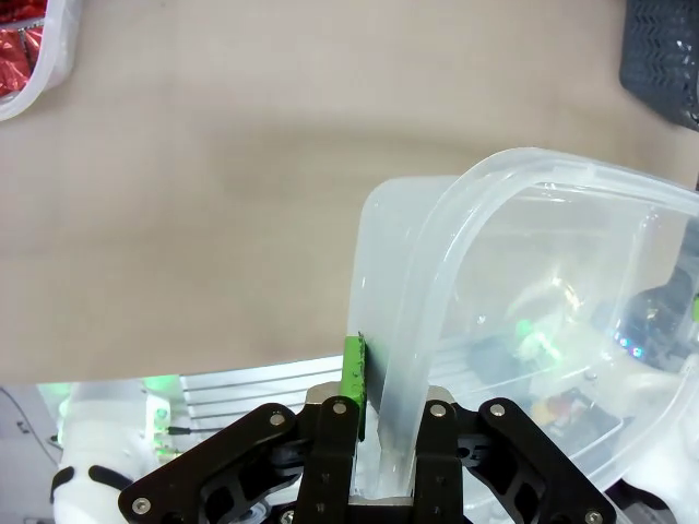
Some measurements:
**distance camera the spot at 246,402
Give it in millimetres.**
approximately 579 mm

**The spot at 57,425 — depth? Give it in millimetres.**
approximately 440 mm

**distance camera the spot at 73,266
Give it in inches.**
approximately 11.5 in

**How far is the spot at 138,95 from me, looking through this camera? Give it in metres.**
approximately 0.259 m

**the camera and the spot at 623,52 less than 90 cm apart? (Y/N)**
Y

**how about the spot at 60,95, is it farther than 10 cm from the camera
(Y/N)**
Y

